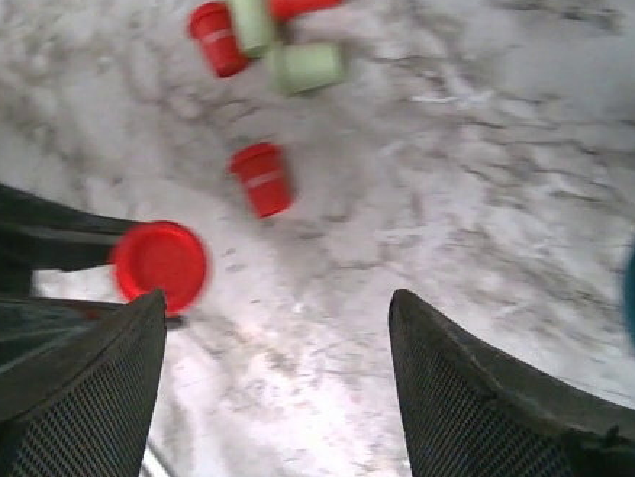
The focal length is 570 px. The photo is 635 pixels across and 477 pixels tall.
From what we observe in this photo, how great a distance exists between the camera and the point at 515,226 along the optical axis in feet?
1.037

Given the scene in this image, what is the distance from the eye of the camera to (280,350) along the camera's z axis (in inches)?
14.35

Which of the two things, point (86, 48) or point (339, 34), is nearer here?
point (339, 34)

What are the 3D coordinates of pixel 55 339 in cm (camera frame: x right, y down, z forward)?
(-9.9, 3.8, 21.0)

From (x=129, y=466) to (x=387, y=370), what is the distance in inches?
9.34

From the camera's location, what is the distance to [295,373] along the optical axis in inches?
14.15

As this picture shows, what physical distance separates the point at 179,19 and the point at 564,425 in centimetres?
42.6

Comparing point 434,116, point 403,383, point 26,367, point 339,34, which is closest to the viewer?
point 26,367

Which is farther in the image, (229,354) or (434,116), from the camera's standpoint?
(229,354)

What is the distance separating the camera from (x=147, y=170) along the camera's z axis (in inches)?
16.64

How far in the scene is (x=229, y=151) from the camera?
0.395 meters

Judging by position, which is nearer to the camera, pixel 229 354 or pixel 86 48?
pixel 229 354

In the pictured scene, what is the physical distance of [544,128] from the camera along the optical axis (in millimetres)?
315

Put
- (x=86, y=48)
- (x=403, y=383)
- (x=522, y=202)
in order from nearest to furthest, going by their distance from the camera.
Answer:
(x=403, y=383) < (x=522, y=202) < (x=86, y=48)

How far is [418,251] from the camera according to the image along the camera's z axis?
336 millimetres

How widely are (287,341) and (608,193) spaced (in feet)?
0.659

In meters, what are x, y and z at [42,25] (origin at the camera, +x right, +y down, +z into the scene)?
(-0.243, -0.188, 0.487)

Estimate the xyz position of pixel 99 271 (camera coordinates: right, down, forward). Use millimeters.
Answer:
(-169, 26, 432)

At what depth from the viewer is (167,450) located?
392mm

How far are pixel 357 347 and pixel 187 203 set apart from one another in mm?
160

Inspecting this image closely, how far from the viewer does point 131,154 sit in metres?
0.431

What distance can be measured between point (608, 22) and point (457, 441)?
0.948ft

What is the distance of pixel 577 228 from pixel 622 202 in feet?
0.080
